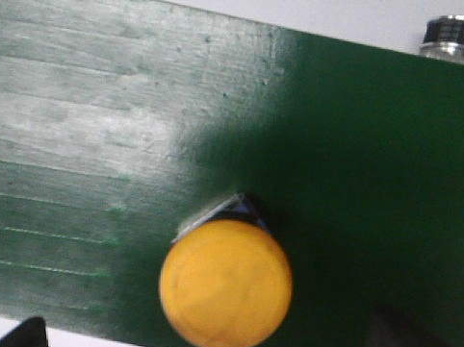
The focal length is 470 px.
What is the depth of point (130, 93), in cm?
20.1
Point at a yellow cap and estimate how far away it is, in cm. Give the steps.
Location: (226, 285)
Edge pixels: (167, 318), (279, 245)
Apparent span = sqrt((279 - 167)**2 + (318 - 245)**2) = 134 px
Physical span ~ 3.8 cm
Depth = focal length * physical span / apparent span = 470 * 3.8 / 134 = 13.3 cm
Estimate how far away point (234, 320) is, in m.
0.131
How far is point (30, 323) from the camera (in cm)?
10.9
